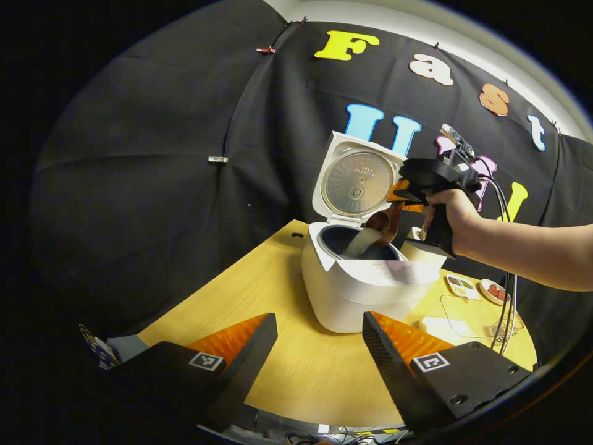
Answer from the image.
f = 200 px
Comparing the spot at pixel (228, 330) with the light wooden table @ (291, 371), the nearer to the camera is the spot at pixel (228, 330).
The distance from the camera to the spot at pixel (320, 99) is 27.8 inches.
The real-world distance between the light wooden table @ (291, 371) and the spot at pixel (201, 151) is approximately 33.6 inches.
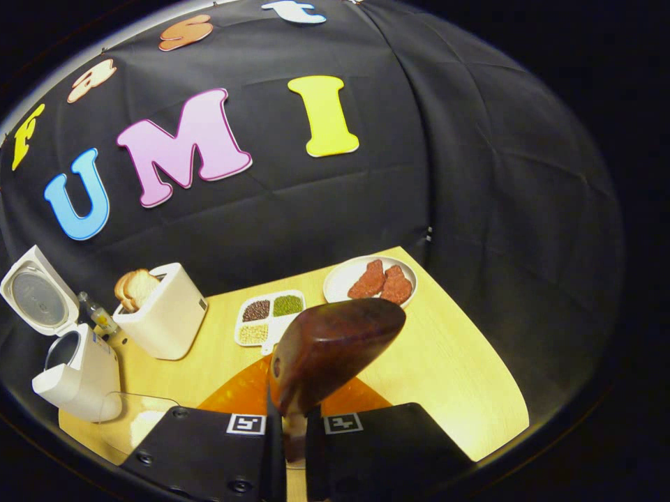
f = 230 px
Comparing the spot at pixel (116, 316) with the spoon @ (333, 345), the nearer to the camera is the spoon @ (333, 345).
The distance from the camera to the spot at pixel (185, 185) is 19.6 inches.
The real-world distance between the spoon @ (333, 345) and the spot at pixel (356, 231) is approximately 27.5 inches.
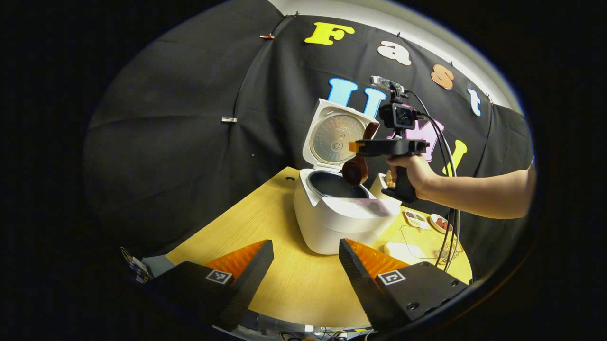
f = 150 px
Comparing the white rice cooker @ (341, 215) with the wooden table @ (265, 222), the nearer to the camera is the white rice cooker.
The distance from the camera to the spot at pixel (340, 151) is 20.3 inches.
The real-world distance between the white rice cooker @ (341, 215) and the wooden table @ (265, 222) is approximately 9.6 inches.
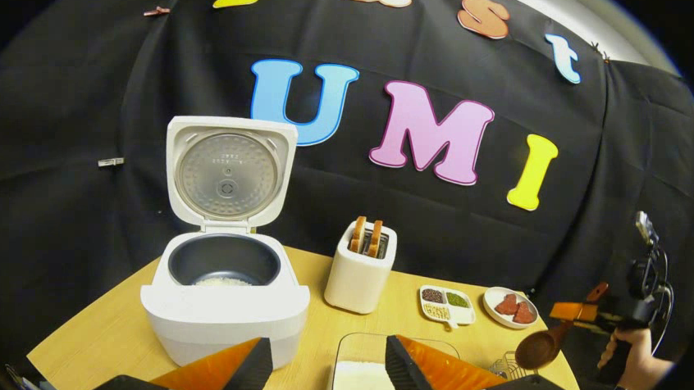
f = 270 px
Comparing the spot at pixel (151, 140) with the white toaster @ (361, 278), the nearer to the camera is the white toaster @ (361, 278).
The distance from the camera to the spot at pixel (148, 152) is 29.0 inches.
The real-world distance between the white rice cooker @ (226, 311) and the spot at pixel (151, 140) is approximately 32.8 inches.
